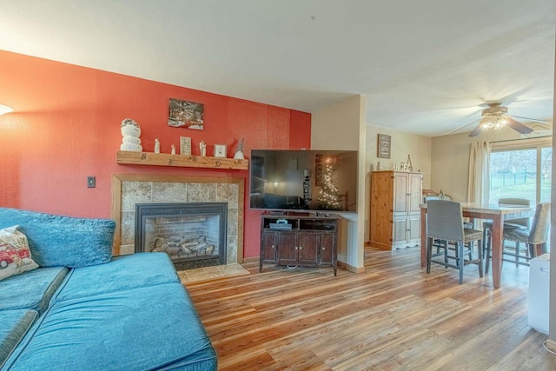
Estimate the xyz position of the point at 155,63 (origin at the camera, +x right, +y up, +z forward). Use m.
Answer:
(-1.28, 1.27, 2.61)

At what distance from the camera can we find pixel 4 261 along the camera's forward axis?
65.8 inches

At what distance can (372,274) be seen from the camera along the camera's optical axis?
324 centimetres

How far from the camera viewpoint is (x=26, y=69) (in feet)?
8.09

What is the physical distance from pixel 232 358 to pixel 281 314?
2.11ft

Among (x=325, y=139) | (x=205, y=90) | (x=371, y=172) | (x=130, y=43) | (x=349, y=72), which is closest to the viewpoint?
(x=130, y=43)

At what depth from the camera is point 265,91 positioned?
3.29 metres

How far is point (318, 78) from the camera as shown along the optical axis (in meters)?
2.88

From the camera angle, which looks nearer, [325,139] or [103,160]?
[103,160]

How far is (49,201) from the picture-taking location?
2561 millimetres

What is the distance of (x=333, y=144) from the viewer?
3.76m

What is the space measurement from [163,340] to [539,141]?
20.3 ft

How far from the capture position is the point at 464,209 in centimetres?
313

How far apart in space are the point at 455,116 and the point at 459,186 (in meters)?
1.85

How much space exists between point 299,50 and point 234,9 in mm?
732

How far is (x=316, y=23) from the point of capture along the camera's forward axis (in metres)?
1.91

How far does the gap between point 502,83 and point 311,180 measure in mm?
2476

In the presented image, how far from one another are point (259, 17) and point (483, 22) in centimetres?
166

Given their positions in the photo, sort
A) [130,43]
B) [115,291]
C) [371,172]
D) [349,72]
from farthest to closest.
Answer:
[371,172], [349,72], [130,43], [115,291]

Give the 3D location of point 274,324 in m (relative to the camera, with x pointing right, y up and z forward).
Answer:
(-0.02, -1.13, 2.04)

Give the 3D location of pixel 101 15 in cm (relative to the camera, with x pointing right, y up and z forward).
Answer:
(-132, 127, 187)

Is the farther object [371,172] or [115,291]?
[371,172]

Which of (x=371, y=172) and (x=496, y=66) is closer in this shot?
(x=496, y=66)
